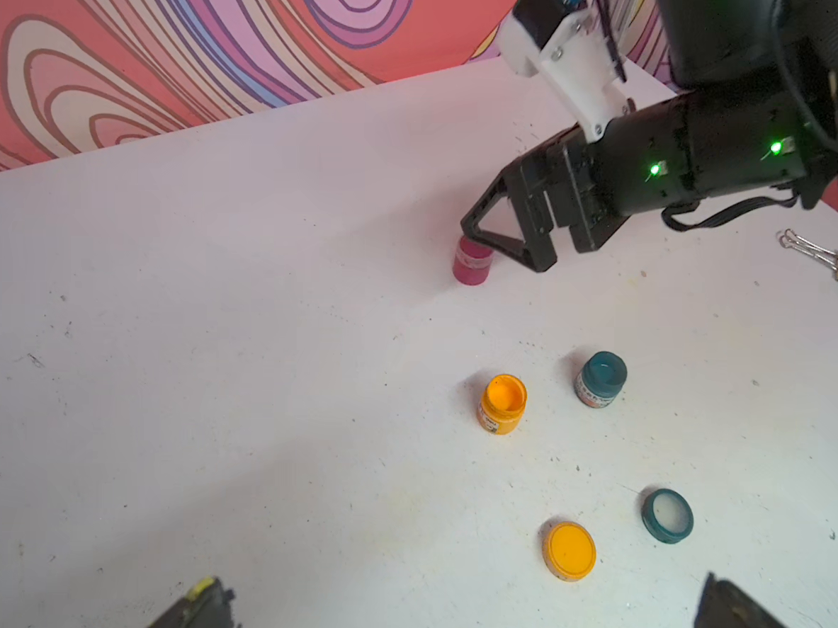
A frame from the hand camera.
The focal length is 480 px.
The off-center distance of the orange lid seen at column 571, row 551 from the gripper centerline is seven centimetres to the right.
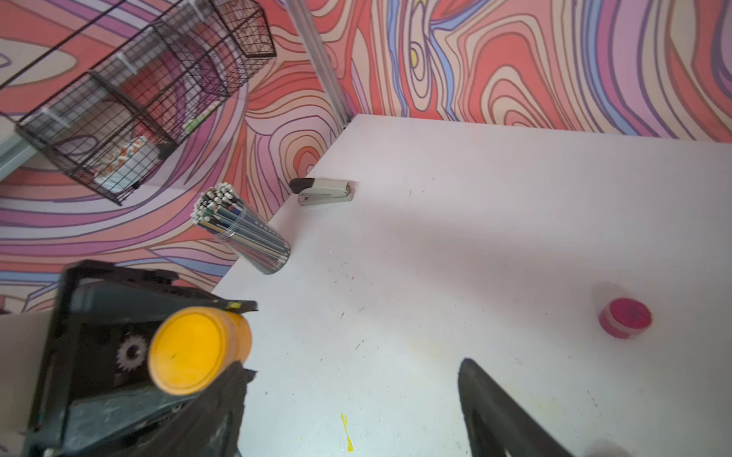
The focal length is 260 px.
The off-center distance of the yellow-lidded round paint jar from the gripper centerline is seven centimetres to the left.
